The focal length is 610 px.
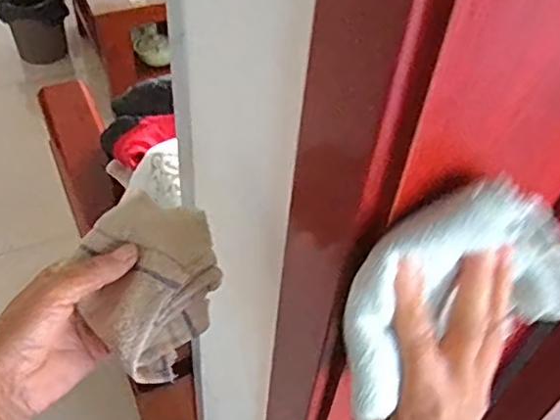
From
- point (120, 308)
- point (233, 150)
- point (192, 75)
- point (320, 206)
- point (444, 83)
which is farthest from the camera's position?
point (233, 150)

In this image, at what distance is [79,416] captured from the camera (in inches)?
53.67

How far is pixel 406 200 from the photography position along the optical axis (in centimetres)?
27.8

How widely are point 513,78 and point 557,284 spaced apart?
14.9cm

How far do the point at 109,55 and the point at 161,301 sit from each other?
6.704 feet

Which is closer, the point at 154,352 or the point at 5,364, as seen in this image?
the point at 5,364

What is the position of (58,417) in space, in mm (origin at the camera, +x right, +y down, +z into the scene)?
(-486, 456, 1351)

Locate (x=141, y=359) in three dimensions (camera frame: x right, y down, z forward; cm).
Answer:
(-8.9, 9.6, 39.2)

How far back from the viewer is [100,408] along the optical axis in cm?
137.9

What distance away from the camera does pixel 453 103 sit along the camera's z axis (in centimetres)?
23.9

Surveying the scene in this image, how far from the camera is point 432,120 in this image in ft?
0.796

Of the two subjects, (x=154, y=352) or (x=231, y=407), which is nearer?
(x=154, y=352)

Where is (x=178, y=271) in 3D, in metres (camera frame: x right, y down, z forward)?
(-0.064, 0.039, 0.389)

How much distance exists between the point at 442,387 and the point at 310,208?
119 millimetres

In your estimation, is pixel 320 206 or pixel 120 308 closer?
pixel 320 206

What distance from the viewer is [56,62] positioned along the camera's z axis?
91.17 inches

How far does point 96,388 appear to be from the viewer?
137.5 centimetres

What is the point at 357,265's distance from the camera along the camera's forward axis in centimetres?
30.1

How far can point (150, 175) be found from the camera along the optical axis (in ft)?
2.695

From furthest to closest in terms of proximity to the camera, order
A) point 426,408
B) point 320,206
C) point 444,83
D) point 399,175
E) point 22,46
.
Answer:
1. point 22,46
2. point 320,206
3. point 426,408
4. point 399,175
5. point 444,83

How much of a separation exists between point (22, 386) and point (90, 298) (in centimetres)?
6.7

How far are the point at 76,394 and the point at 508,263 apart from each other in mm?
1240

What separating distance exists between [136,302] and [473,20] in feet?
0.867
